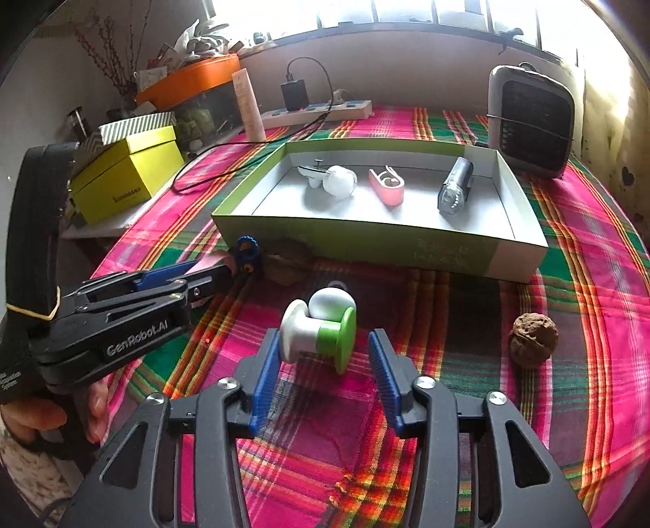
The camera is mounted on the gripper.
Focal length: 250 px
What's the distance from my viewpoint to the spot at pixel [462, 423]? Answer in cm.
Roughly 6.2 centimetres
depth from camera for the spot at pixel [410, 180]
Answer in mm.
Roughly 226 millimetres
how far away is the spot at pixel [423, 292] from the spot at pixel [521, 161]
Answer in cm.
Roughly 23.7 centimetres
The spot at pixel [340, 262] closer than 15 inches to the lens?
Yes
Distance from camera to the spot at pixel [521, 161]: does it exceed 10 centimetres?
Yes
